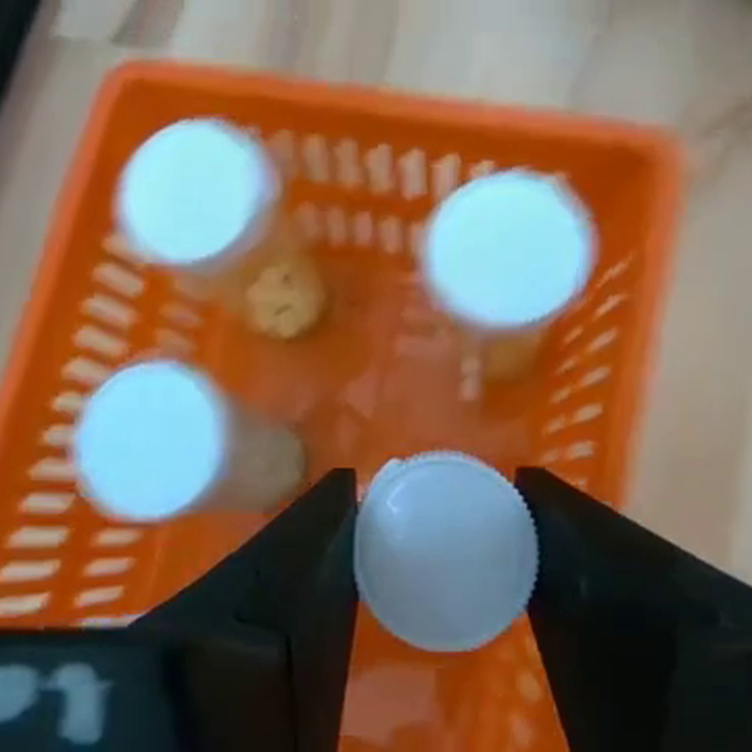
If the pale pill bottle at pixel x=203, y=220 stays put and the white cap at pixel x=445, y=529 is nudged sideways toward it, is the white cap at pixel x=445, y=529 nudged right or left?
left

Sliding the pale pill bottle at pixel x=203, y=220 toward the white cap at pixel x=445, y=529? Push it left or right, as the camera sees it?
right

